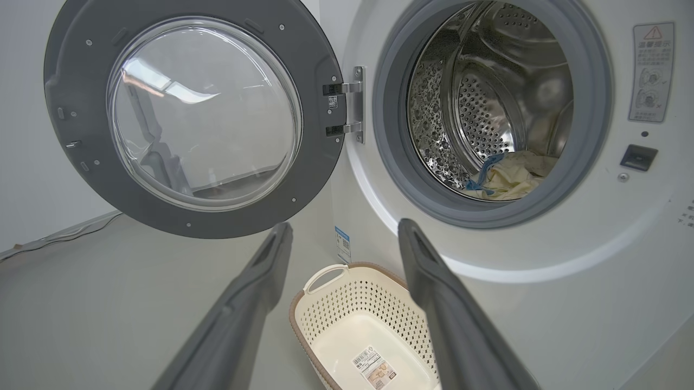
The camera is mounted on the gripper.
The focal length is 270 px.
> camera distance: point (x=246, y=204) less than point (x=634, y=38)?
nope
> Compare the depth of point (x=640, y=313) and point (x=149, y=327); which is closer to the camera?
point (x=640, y=313)
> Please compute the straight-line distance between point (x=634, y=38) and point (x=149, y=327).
96.7 cm
